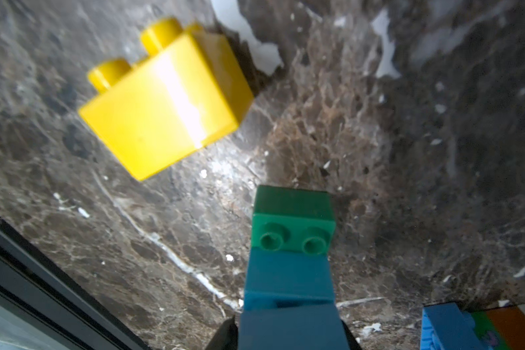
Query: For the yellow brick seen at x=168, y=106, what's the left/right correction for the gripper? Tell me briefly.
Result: That's 2.6cm to the left.
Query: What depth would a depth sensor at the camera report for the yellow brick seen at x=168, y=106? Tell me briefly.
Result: The depth is 5.0cm.
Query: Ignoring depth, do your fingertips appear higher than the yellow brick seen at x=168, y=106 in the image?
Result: No.
